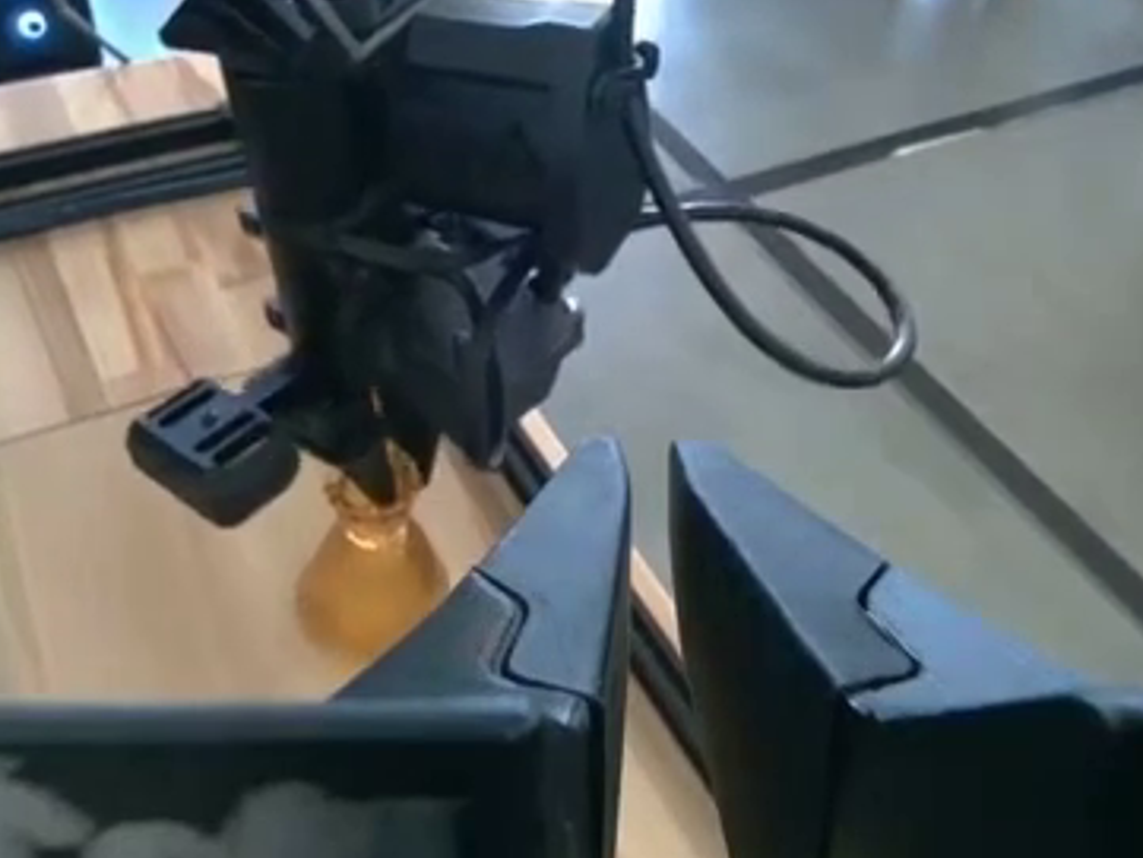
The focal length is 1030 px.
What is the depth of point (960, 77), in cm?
274.3
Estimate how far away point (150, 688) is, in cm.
44.1
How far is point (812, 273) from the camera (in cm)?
207.8
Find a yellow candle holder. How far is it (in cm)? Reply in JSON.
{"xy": [375, 580], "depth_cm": 47.6}
